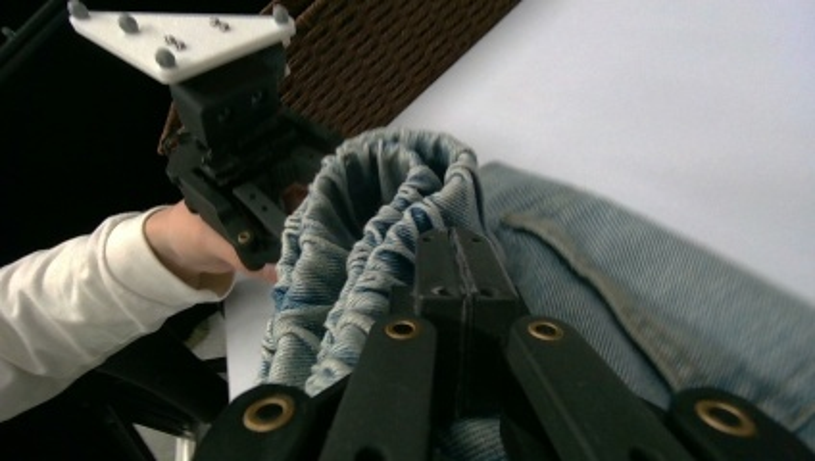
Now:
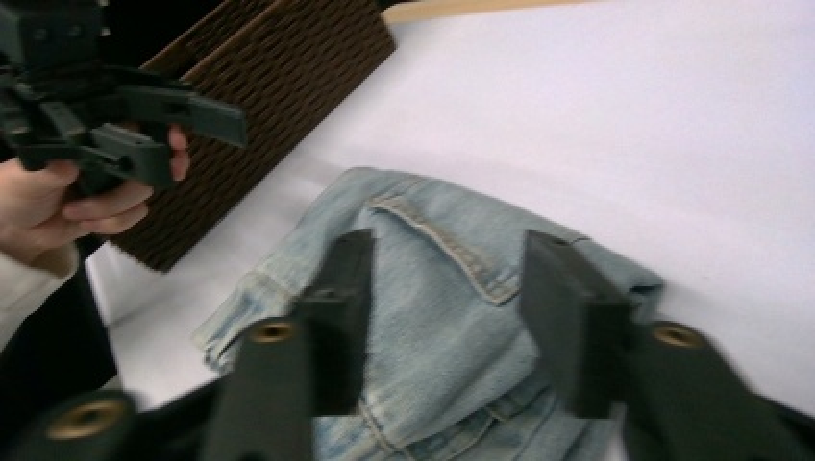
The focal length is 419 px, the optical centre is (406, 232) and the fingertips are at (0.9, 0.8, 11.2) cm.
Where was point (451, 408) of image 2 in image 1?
out of view
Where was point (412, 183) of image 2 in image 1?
[566, 201]
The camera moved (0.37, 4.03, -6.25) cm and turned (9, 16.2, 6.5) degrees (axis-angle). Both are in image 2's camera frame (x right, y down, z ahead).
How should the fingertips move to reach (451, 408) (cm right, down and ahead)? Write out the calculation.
In image 1: out of view, so can't triangulate
Estimated depth ≈ 15.6 cm
Right of the camera = (x − centre x) × depth / focal length = (451 − 406) × 15.6 / 419 = 1.7 cm
Down from the camera = (y − centre y) × depth / focal length = (408 − 232) × 15.6 / 419 = 6.6 cm
From the fingertips = (right, down, depth) − fingertips = (1.7, 6.6, 15.6) − (0.9, 0.8, 11.2) = (0.8, 5.8, 4.4) cm
Between the fingers? no
